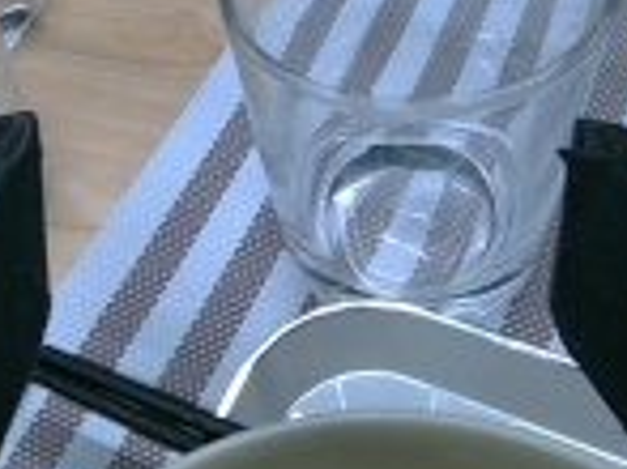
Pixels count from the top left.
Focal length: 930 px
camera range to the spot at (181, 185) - 25.5 centimeters
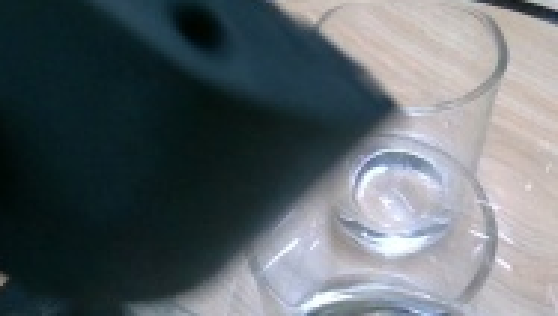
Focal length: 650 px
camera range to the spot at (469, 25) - 9.3 centimeters
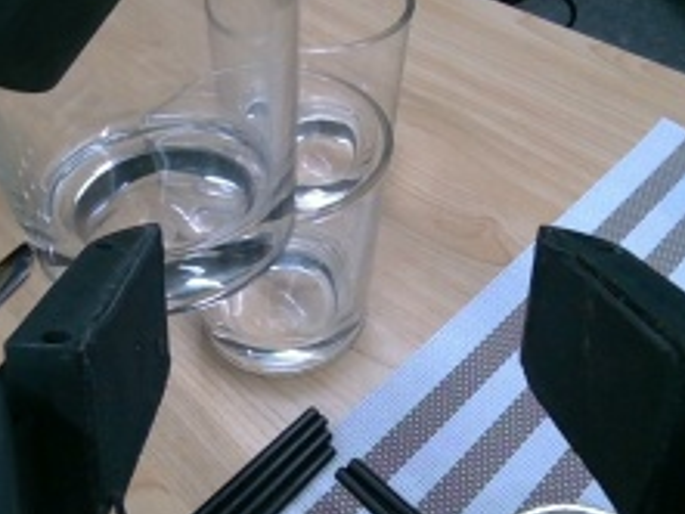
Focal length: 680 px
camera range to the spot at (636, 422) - 7.8 centimeters
